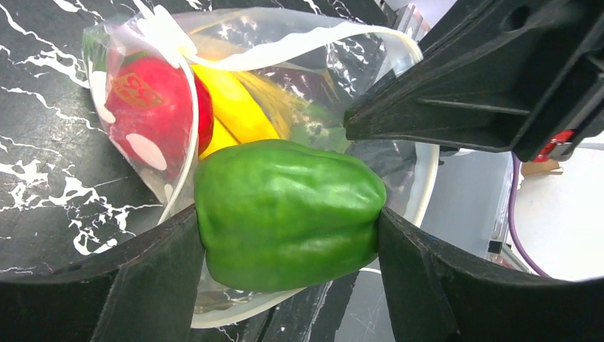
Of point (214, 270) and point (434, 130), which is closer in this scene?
point (214, 270)

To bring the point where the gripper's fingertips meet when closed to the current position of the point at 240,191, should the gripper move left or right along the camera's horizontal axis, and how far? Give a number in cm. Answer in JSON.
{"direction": "left", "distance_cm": 1.9}

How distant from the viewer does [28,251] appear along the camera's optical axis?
0.27 metres

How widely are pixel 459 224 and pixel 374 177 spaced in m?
0.63

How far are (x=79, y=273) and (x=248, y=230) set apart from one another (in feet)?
0.20

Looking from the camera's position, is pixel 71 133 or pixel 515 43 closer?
pixel 515 43

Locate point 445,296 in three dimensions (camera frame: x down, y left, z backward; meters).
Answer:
(0.031, -0.038, -0.079)

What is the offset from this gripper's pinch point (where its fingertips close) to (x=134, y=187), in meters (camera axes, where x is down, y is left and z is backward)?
(-0.004, 0.163, -0.164)

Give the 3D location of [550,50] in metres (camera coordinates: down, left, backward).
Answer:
(-0.048, -0.099, -0.118)

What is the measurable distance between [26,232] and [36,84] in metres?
0.13

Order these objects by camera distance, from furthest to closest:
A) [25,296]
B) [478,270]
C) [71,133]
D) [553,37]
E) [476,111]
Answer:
[71,133] > [476,111] > [553,37] > [478,270] > [25,296]

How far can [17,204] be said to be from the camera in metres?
0.26

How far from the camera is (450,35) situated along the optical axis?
12.8 centimetres

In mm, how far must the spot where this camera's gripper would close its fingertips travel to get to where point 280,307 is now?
303

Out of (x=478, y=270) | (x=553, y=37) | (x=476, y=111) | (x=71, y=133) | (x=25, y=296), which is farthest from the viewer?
(x=71, y=133)

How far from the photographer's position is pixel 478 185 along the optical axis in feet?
2.38

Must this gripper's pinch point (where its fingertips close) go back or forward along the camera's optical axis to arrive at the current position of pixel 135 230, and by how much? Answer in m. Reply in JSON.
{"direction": "forward", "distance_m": 0.163}

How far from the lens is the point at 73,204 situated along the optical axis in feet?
0.93

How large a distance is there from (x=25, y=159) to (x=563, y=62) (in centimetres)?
37.1

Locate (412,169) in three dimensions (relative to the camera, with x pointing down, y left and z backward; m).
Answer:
(-0.003, -0.068, -0.182)

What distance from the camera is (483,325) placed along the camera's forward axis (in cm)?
6.3

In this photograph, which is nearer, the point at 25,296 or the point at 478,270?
the point at 25,296

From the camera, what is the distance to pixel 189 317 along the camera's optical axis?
0.12m

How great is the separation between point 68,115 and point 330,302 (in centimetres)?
39.5

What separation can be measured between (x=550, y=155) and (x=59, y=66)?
376mm

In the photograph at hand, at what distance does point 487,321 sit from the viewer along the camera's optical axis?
6.2 centimetres

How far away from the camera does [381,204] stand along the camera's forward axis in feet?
0.43
